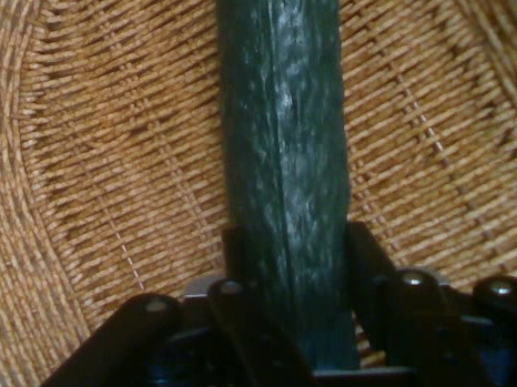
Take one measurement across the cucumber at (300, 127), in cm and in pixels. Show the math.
Actual size ~ 3.2 cm
Edges: (223, 131), (344, 125)
Size in the image = sqrt((344 - 223)**2 + (131 - 125)**2) = 121 px
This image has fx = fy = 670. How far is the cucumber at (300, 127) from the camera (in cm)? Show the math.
Depth = focal length * actual size / size in the image = 670 * 3.2 / 121 = 17.7 cm
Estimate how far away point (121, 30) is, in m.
0.26
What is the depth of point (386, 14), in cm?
22.3
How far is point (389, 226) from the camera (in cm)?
22.3
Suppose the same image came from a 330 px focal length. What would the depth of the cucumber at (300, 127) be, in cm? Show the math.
Depth = focal length * actual size / size in the image = 330 * 3.2 / 121 = 8.7 cm
